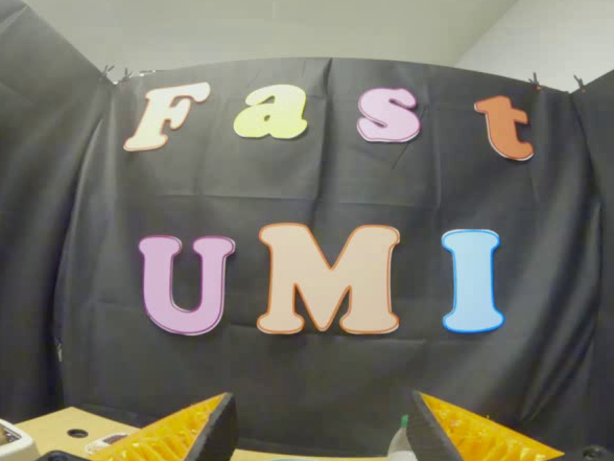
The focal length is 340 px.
1. Give me the depth of pixel (323,125). Use a full sentence.
Pixel (323,125) sits 101.9 cm from the camera.
2. Give me the depth of pixel (190,197). Use a full sentence.
Pixel (190,197) sits 100.6 cm from the camera.
3. Give me the depth of pixel (562,162). Use a full sentence.
Pixel (562,162) sits 88.1 cm from the camera.
4. Give me the depth of pixel (399,83). Use a full sentence.
Pixel (399,83) sits 106.1 cm from the camera.
5. Give me the depth of pixel (386,238). Use a full sentence.
Pixel (386,238) sits 87.2 cm from the camera.
6. Give me the depth of pixel (481,271). Use a full sentence.
Pixel (481,271) sits 82.2 cm from the camera.
